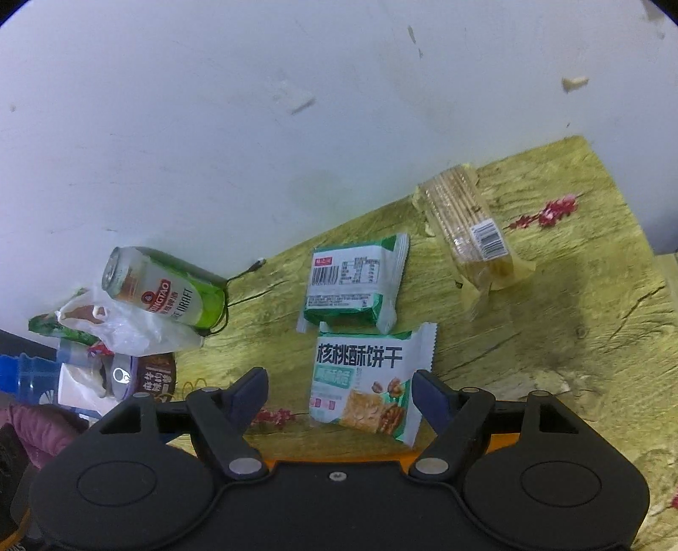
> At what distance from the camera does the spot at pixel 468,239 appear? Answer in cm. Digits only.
20.9
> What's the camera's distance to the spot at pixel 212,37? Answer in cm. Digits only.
14.1
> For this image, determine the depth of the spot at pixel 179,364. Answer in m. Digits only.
0.437
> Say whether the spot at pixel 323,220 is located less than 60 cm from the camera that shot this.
yep
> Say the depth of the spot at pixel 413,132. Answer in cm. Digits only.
23.4
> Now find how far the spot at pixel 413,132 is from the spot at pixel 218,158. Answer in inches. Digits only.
6.5
